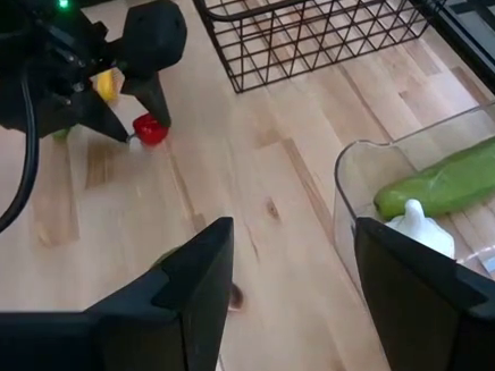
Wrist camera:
Query: To grab the cucumber at (455,183), do I steer left or right? Use a full sentence.
Result: In the photo, the cucumber at (455,183) is found to the right of the gripper.
Query: to reach the garlic do the jaws go right?
Result: Yes
Query: How much farther forward along the approach axis is the garlic than the fingertips? [mm] Use a full sentence.
Result: The garlic lies ahead of the gripper tips, along the gripper axis, by 142 mm.
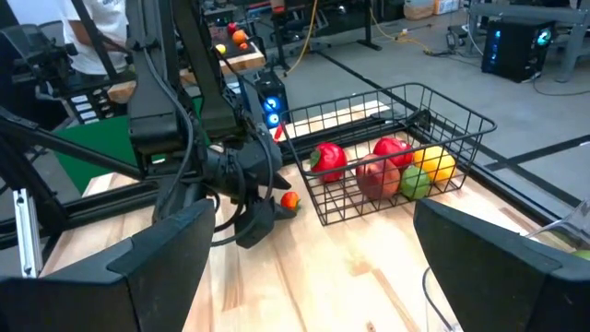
Query: To grab the dark red apple at (378,173), do I steer left or right? Use a full sentence.
Result: In the photo, the dark red apple at (378,173) is found to the right of the gripper.
Query: to reach the red tomato at (328,156) do the jaws go right?
Result: Yes
Query: How much farther forward along the approach axis is the red tomato at (328,156) than the fingertips? [mm] Use a full sentence.
Result: The red tomato at (328,156) lies ahead of the gripper tips, along the gripper axis, by 402 mm.
